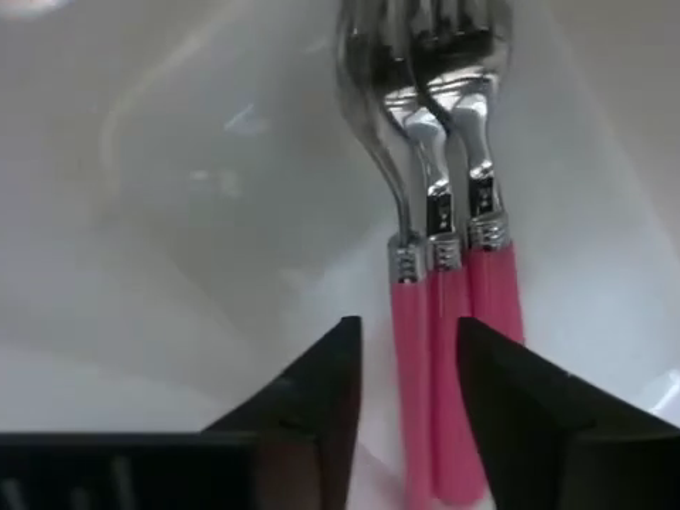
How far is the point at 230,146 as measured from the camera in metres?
0.126

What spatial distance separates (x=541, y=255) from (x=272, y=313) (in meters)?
0.089

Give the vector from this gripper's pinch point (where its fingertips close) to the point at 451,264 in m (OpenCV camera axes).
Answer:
(0.011, -0.018, 0.009)

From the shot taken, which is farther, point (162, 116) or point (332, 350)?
point (162, 116)

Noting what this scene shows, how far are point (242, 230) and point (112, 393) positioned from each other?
67 mm

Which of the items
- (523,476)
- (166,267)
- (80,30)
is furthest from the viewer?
(166,267)

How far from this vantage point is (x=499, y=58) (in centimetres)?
11.2

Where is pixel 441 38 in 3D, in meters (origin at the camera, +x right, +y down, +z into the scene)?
(0.024, -0.052, 0.108)

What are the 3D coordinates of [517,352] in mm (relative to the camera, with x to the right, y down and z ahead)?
(33, 18, 82)

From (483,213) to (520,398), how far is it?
59mm

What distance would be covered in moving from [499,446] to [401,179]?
6.8 centimetres

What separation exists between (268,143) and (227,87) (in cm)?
1.7

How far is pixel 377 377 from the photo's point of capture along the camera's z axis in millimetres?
147

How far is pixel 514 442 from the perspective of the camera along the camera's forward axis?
0.072 metres

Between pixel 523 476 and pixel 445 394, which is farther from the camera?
pixel 445 394

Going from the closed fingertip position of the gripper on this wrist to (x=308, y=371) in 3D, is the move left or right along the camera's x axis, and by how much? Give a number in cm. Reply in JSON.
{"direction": "left", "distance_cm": 2.3}

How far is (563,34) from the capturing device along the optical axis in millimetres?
125

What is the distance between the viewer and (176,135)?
0.406 ft

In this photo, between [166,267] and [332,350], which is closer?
[332,350]

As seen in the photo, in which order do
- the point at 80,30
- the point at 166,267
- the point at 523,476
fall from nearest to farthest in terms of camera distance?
the point at 523,476, the point at 80,30, the point at 166,267

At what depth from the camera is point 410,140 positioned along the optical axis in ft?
0.376

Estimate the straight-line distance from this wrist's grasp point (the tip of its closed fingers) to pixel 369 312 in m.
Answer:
0.038

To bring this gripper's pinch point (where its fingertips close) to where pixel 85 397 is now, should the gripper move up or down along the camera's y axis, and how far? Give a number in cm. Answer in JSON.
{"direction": "down", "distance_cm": 2.4}

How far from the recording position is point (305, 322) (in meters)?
0.145

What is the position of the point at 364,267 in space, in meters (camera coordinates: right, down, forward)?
(0.008, 0.004, 0.141)

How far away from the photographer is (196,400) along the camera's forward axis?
0.150 meters

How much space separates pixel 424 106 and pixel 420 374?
0.227 ft
